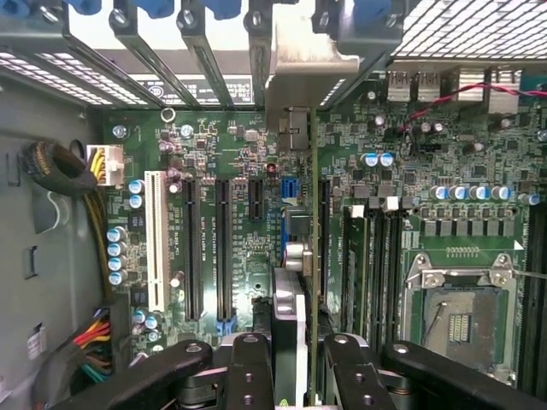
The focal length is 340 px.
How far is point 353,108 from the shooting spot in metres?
0.210

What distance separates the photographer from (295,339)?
116 mm

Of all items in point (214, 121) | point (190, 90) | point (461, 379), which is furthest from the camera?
point (214, 121)

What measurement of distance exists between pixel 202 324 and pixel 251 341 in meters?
0.124

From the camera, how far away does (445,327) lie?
8.78 inches

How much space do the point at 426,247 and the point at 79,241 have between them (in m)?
0.214

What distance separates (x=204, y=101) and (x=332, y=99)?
7.2 cm

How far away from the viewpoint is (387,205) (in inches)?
7.78

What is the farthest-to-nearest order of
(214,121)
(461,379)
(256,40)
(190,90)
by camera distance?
(214,121) > (190,90) > (256,40) > (461,379)

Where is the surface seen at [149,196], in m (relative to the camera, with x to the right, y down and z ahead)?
(-0.073, -0.008, 0.200)

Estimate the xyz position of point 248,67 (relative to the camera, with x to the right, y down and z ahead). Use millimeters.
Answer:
(-10, -57, 136)

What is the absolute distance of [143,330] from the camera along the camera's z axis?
217 mm

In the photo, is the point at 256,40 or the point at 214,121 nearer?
the point at 256,40

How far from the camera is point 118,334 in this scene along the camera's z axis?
0.199 meters

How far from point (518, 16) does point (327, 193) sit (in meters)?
0.118

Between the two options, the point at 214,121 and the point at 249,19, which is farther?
the point at 214,121

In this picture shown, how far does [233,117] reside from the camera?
0.209 m

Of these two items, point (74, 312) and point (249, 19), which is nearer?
point (249, 19)

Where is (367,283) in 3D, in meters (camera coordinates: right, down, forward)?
(0.062, 0.048, 0.219)

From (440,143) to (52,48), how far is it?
20.8 centimetres

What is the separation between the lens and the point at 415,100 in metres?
0.198

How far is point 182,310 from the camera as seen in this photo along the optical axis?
218mm

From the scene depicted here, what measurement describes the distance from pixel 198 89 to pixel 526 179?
0.697ft
